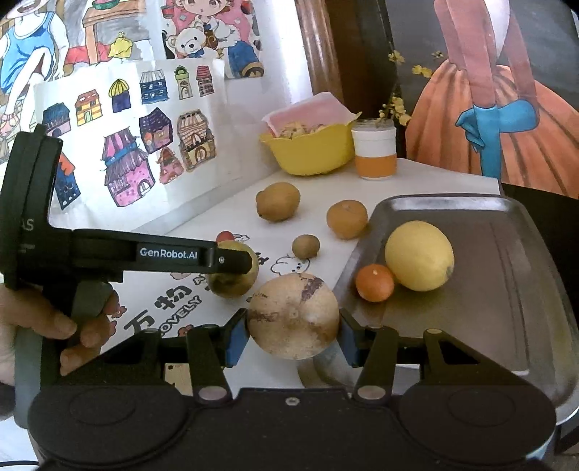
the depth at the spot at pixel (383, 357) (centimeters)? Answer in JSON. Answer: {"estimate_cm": 7.3}
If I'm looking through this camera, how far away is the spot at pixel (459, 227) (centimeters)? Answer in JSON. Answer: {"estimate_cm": 27.8}
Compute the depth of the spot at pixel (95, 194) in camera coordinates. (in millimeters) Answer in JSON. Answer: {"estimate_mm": 305}
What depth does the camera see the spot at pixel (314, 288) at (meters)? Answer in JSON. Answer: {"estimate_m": 0.123}
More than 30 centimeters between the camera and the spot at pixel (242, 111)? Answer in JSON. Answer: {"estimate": true}
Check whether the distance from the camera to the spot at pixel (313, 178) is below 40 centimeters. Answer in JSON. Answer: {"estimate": false}
